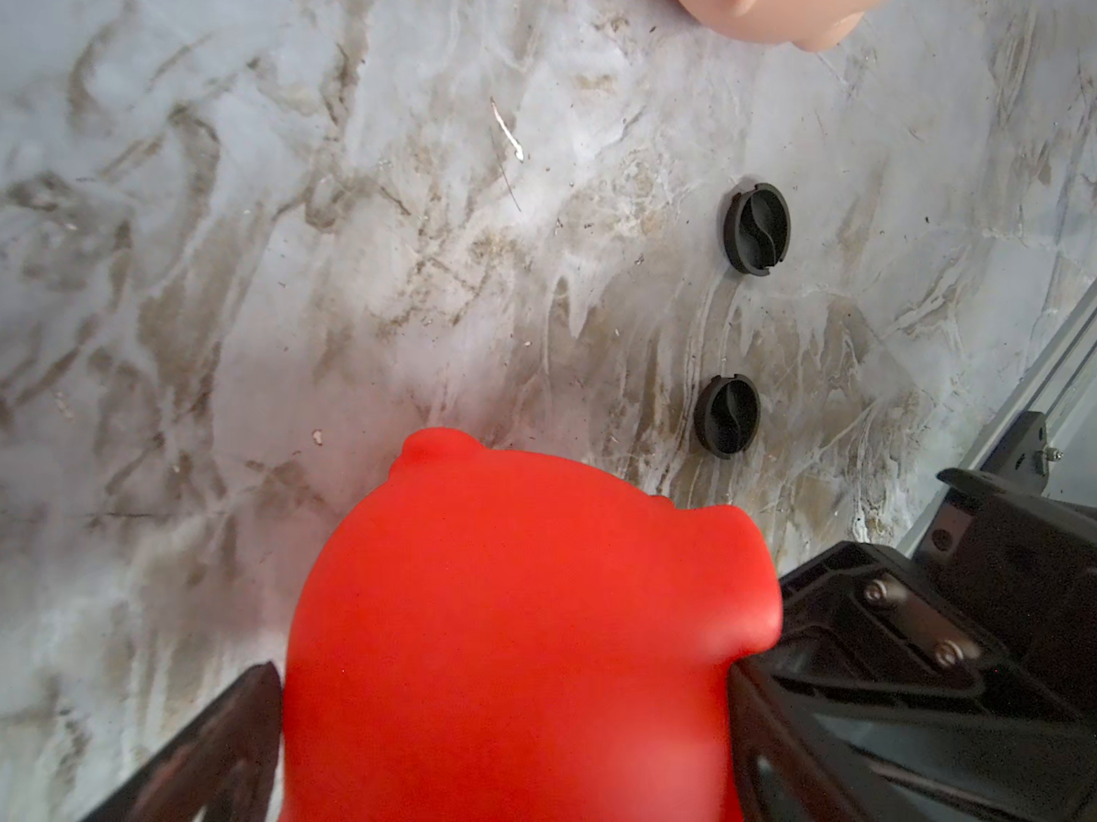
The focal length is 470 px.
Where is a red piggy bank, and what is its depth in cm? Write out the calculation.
Location: (529, 615)
Edge pixels: (292, 625), (779, 625)
Apparent size = 779 − 292 = 487 px
Real size ≈ 8.9 cm
Distance from the camera = focal length × real size ÷ apparent size = 470 × 8.9 ÷ 487 = 8.6 cm
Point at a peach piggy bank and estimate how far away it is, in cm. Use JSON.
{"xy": [810, 12], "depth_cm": 13.9}
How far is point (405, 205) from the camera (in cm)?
14.5
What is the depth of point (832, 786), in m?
0.06
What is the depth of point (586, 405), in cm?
18.4
